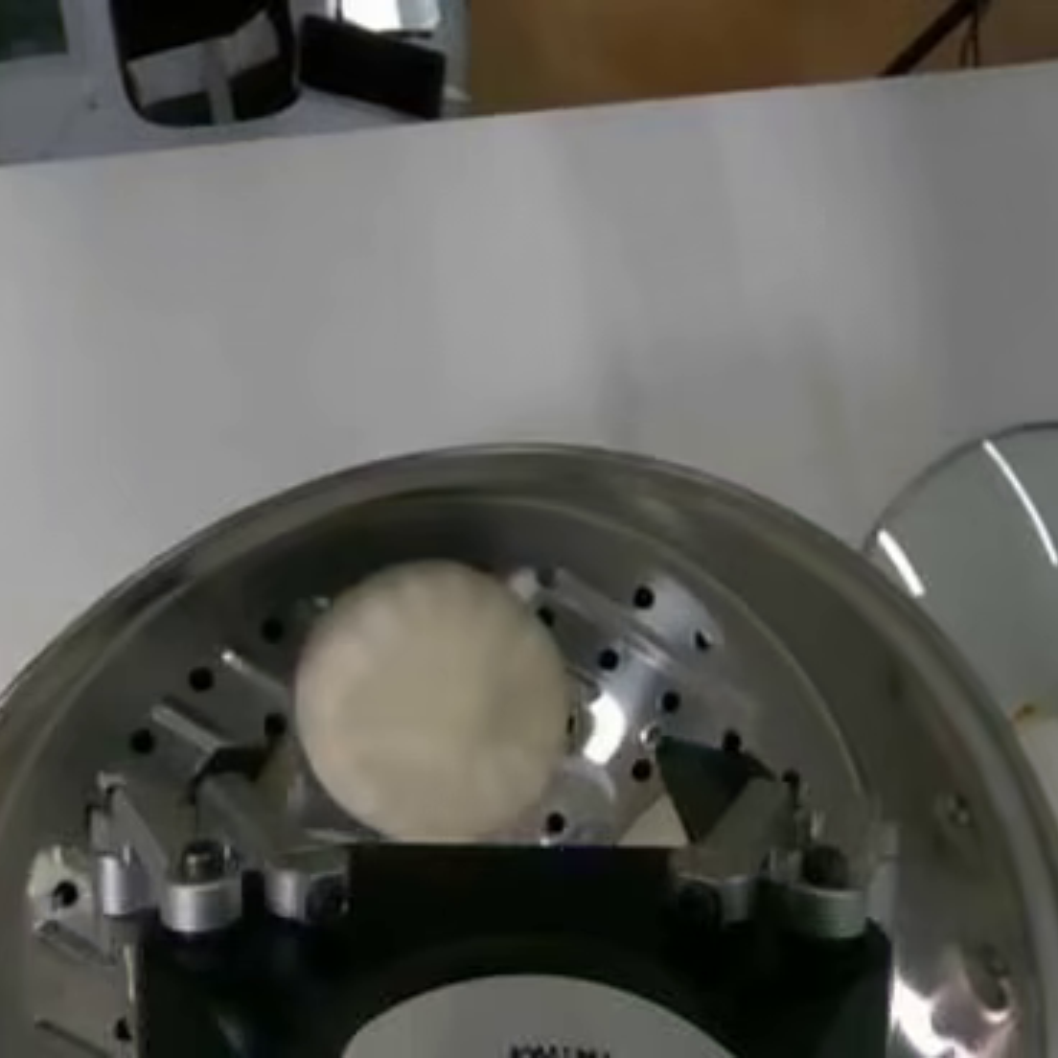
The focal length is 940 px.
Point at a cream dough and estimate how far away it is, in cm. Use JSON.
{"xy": [435, 700], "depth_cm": 24.4}
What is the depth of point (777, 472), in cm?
47.4
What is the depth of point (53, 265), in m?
0.408
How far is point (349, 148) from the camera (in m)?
0.438
